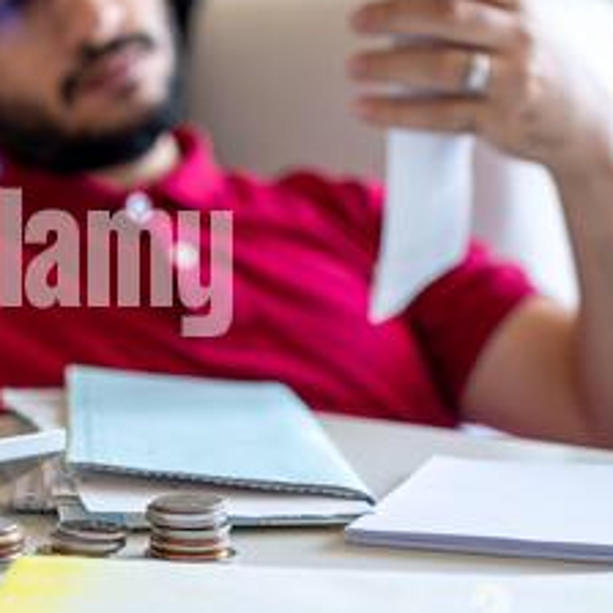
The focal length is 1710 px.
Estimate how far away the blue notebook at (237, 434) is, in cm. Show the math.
Edge pixels: (66, 461), (372, 495)
Real size ≈ 15.6 cm
Size in pixels = √((372 - 66)² + (495 - 461)²) = 308 px
Depth = focal length · real size / size in pixels = 1710 · 15.6 / 308 = 86.6 cm
